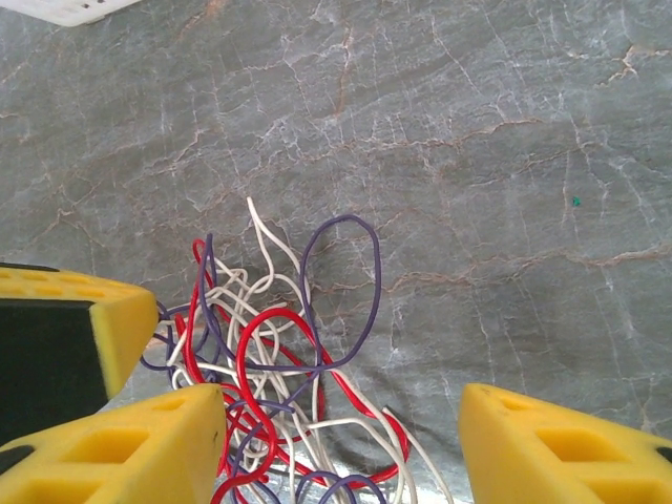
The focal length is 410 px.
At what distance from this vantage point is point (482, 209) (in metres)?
0.153

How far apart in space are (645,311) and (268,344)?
5.51 inches

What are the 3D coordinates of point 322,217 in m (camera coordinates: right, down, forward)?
(-0.008, -0.013, 0.177)

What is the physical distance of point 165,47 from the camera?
0.739ft

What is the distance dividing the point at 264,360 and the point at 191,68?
0.157 meters

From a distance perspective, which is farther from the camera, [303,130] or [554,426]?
[303,130]

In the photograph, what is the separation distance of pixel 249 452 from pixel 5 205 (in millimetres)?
230

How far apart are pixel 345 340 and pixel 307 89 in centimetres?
11.4

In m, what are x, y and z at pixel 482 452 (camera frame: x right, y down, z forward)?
(0.028, 0.040, 0.081)

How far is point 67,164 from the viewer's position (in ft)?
0.801

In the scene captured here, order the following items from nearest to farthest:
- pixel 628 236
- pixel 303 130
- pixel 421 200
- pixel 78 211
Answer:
pixel 628 236 < pixel 421 200 < pixel 303 130 < pixel 78 211

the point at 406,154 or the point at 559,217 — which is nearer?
the point at 559,217

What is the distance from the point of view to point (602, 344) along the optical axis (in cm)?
13.4

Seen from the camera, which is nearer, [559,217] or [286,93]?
[559,217]

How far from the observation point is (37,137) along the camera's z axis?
25.8 cm

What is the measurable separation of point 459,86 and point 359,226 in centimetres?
6.8

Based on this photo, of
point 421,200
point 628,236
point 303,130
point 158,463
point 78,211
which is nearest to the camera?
point 158,463

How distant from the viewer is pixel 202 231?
20.0cm

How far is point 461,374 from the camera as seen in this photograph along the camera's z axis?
0.149 meters

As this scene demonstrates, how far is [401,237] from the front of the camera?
16.3cm

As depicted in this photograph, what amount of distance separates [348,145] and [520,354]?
106 millimetres

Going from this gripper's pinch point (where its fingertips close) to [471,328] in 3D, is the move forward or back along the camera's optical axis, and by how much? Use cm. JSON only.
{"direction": "forward", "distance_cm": 5.6}

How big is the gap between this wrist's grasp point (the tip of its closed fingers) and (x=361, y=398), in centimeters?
6.2

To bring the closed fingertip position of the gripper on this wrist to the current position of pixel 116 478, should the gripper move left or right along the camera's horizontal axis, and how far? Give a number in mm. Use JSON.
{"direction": "left", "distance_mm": 32}

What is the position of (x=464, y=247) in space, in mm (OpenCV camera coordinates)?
(47, 0, 154)

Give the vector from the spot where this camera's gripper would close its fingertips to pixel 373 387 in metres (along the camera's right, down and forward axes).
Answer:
(0.013, 0.019, 0.067)

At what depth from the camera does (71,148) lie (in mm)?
245
